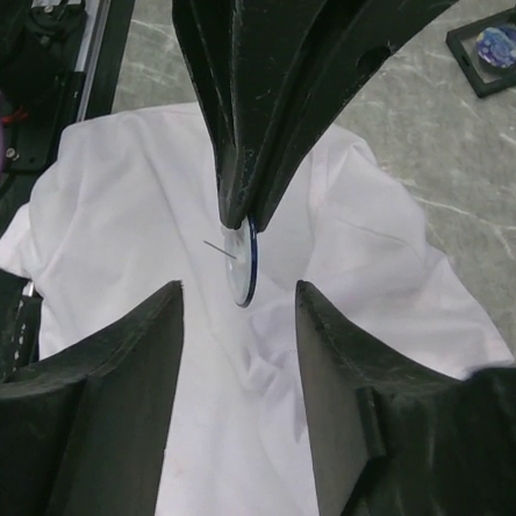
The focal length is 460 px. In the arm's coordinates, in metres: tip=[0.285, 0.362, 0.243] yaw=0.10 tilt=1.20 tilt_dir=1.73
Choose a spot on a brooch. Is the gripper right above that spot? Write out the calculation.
Brooch: pixel (245, 266)
Spot straight below the gripper: (244, 298)
Gap right in the image ≈ 0.000 m
Gap up in the image ≈ 0.010 m
Image right, in the arm's axes = (cos(yaw), sin(yaw)) = (cos(0.10), sin(0.10)) = (0.995, 0.100)
Image up, in the arm's axes = (-sin(yaw), cos(yaw)) = (-0.100, 0.995)
Move = gap right × image right + gap up × image up = 0.000 × (0.995, 0.100) + 0.010 × (-0.100, 0.995) = (-0.001, 0.010) m
Target = tip + move = (0.285, 0.362) + (-0.001, 0.010) = (0.284, 0.372) m
Distance to move = √((-0.001)² + 0.010²) = 0.010 m
Lined up (within 0.02 m)? 0.010 < 0.02, so yes
